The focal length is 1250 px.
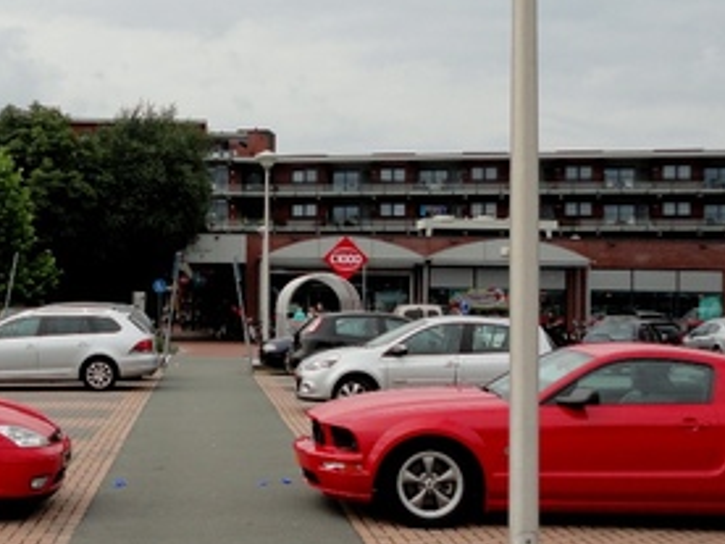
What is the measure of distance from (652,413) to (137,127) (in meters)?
49.9

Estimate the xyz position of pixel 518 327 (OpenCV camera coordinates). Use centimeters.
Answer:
(62, 22, 509)

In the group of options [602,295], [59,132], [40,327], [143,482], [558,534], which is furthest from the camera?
[602,295]

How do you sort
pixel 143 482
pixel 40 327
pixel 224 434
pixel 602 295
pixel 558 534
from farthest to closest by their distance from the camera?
1. pixel 602 295
2. pixel 40 327
3. pixel 224 434
4. pixel 143 482
5. pixel 558 534

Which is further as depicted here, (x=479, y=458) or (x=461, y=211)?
(x=461, y=211)

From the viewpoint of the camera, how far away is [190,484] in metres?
11.3

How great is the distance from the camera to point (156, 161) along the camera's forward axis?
55701 millimetres

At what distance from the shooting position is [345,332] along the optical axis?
23.9 meters

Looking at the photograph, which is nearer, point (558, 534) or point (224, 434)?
point (558, 534)

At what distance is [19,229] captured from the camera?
4496 centimetres

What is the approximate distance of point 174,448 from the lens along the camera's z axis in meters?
14.0

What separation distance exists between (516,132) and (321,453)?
5.16m

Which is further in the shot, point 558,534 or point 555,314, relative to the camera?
point 555,314

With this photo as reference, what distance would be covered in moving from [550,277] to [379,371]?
150ft

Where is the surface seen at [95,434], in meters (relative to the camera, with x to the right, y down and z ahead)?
(-3.29, 2.01, 15.25)

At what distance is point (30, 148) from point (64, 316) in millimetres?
33771

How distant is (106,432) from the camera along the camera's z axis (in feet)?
51.0

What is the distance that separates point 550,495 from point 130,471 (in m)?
4.46

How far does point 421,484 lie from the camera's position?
31.3 feet

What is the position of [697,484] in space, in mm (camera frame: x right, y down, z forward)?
(2483, 1585, 9733)

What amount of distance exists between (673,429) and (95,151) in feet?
161

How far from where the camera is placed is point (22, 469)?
360 inches

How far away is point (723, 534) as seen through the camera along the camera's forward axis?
32.2 ft
